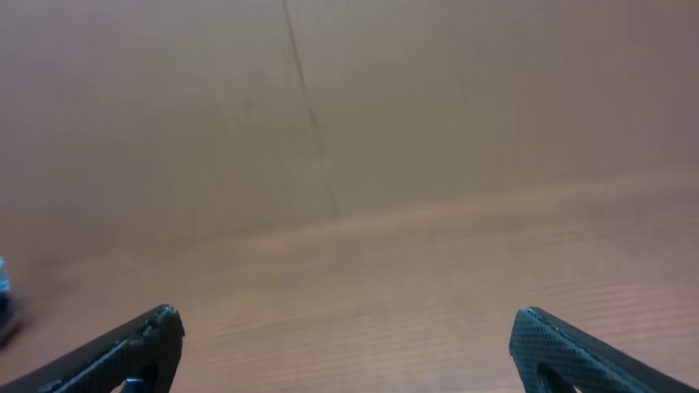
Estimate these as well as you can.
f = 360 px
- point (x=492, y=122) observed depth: 57.3 cm.
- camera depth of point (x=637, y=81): 53.2 cm.
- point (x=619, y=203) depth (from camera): 49.7 cm.
